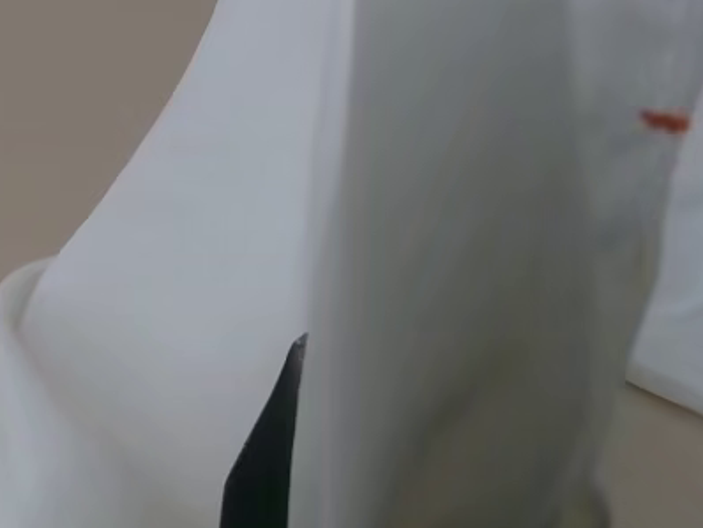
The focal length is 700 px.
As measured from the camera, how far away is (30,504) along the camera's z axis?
14.8 cm

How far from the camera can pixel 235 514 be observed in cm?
7.5

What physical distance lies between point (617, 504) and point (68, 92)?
21.0cm

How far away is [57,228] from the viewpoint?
0.21m

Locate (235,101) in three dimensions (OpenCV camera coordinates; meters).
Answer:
(-0.034, -0.047, 0.202)

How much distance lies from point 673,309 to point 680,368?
1.2cm

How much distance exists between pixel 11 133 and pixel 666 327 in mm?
211

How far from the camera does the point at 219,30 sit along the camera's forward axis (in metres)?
0.22

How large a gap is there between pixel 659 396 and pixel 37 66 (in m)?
0.23

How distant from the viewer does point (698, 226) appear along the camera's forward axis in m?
0.16

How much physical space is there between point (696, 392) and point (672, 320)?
16 millimetres

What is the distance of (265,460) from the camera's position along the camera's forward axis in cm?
8.2

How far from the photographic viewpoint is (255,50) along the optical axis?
0.21m

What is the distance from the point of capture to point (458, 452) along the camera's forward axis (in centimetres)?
10.5

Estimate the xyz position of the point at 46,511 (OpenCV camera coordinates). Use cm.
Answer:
(-6.8, 5.5, 14.7)

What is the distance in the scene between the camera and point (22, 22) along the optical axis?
0.27 m

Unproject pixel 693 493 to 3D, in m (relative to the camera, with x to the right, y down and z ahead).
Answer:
(0.068, 0.046, 0.144)

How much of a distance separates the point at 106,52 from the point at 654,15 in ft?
0.57
